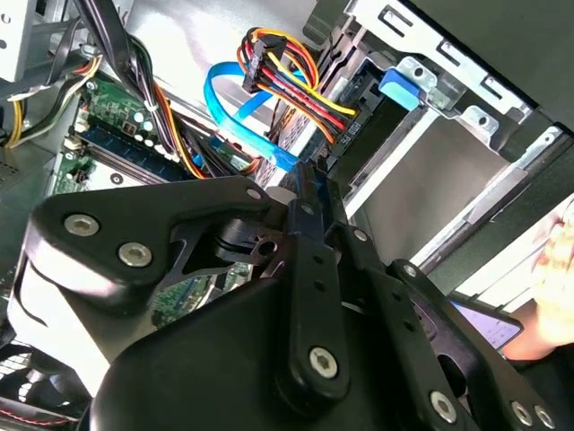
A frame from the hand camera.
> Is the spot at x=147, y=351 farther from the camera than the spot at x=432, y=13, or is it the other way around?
the spot at x=432, y=13
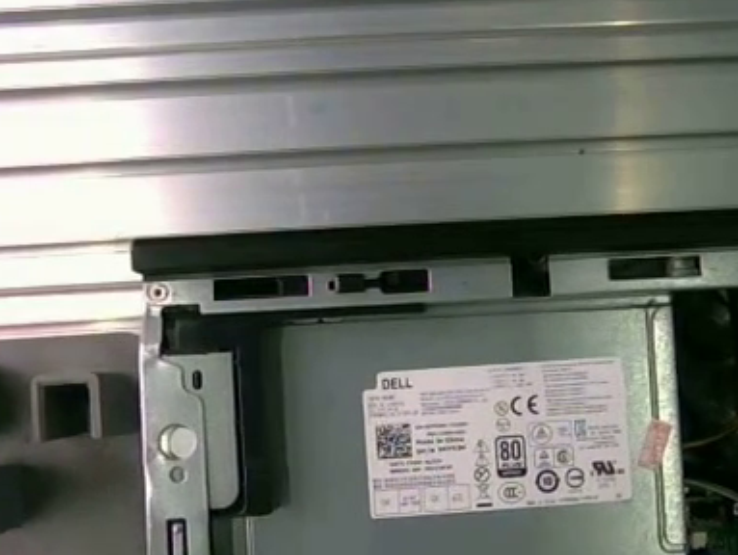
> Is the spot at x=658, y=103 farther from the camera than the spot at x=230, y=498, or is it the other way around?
the spot at x=658, y=103
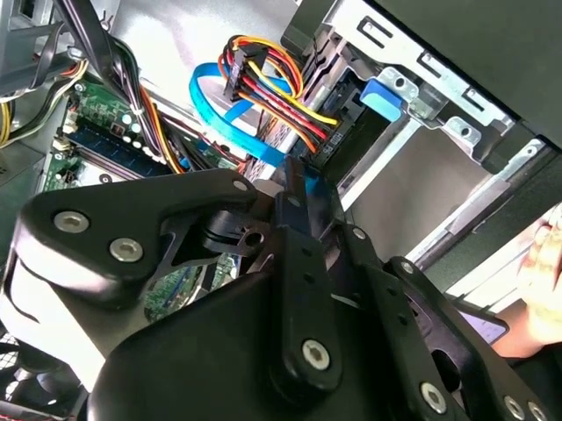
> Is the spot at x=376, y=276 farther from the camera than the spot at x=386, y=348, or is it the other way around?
the spot at x=376, y=276
